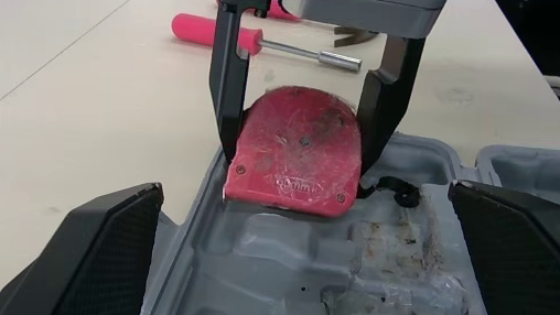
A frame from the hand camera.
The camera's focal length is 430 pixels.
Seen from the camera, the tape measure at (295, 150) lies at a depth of 8 in.
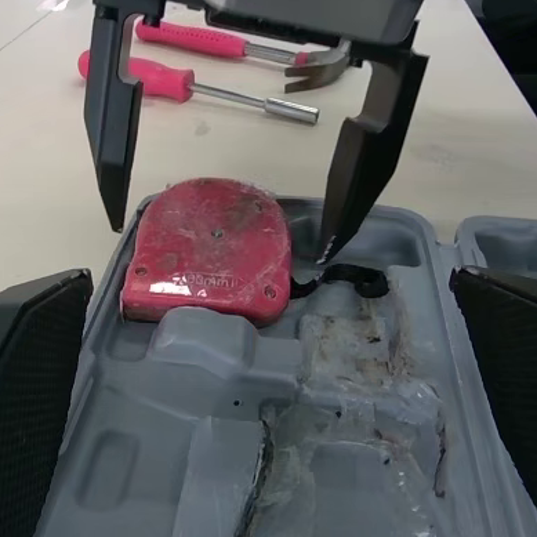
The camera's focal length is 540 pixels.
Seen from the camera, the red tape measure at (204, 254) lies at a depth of 8 in.
